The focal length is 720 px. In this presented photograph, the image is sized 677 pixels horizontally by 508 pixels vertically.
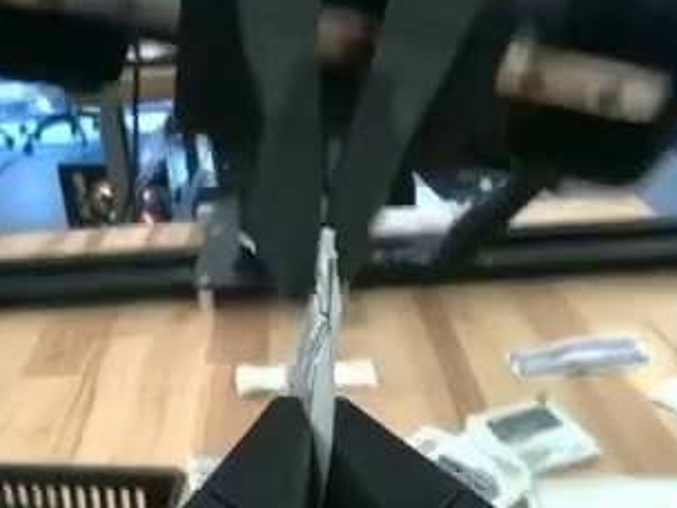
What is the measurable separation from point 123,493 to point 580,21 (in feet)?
0.81

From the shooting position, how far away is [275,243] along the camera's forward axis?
139mm

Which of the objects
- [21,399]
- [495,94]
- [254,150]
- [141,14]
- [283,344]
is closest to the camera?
[254,150]

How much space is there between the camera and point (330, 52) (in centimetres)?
16.8

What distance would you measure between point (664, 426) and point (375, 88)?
1.072ft

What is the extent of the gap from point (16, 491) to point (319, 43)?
0.25 metres

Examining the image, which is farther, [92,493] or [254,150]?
[92,493]

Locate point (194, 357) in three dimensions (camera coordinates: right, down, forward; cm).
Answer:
(-10.1, 7.3, 49.5)

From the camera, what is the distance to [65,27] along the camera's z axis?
16.7 centimetres

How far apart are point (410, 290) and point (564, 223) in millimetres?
158

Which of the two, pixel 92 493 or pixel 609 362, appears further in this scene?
pixel 609 362

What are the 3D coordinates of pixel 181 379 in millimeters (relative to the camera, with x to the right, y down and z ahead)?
(-105, 84, 467)

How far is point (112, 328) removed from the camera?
540 millimetres

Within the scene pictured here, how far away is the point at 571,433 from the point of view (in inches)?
15.72

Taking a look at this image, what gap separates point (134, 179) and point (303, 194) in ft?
6.56

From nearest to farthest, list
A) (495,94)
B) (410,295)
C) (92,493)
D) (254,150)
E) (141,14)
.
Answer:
(254,150) → (141,14) → (495,94) → (92,493) → (410,295)

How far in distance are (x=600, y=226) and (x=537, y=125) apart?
470 millimetres

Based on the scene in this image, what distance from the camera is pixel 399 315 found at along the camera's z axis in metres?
0.54

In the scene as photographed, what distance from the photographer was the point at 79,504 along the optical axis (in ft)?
0.98

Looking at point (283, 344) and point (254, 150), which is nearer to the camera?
point (254, 150)

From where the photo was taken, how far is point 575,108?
0.19 metres

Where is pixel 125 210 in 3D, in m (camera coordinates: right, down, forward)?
(-0.617, -0.126, 2.042)

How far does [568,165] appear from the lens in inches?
7.78
